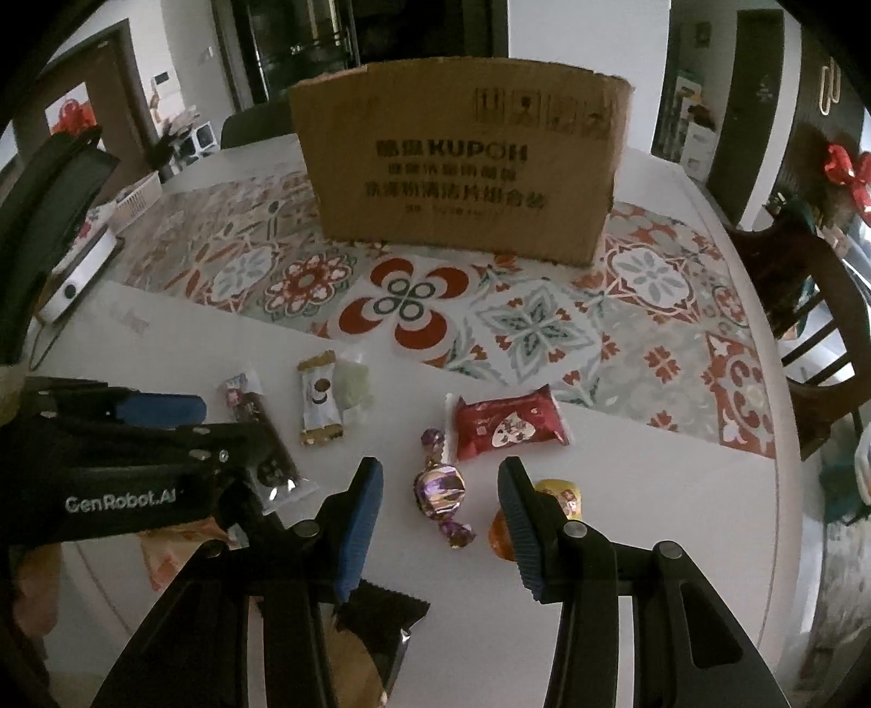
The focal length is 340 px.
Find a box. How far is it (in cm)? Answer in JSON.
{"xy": [500, 156], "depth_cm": 17.6}
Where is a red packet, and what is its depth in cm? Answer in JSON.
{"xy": [500, 423], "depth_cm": 15.1}
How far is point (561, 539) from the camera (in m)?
0.068
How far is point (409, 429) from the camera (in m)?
0.172
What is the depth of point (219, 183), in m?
0.477
